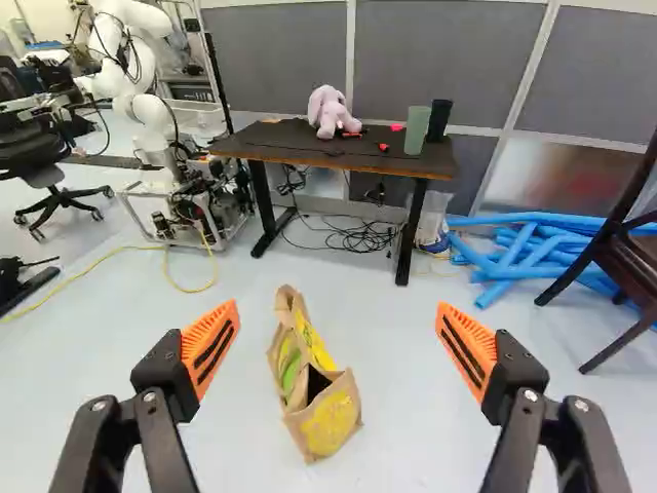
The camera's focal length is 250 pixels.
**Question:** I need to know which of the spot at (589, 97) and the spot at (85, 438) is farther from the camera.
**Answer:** the spot at (589, 97)

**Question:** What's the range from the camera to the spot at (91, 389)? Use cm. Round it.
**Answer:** 93 cm

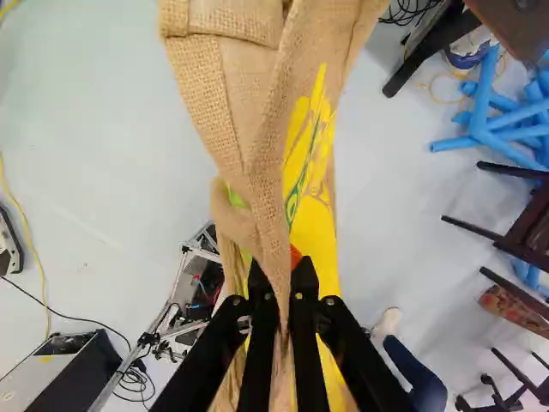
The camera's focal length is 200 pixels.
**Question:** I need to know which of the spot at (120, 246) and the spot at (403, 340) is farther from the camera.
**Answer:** the spot at (403, 340)

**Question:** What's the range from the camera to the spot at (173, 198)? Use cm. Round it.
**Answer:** 124 cm

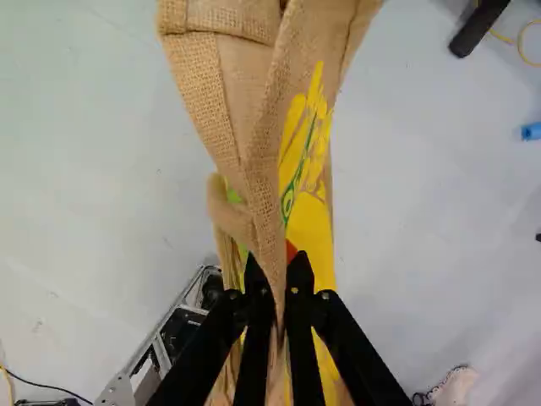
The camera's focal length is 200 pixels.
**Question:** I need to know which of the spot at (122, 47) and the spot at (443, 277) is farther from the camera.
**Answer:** the spot at (443, 277)

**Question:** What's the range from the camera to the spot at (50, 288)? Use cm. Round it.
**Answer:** 91 cm

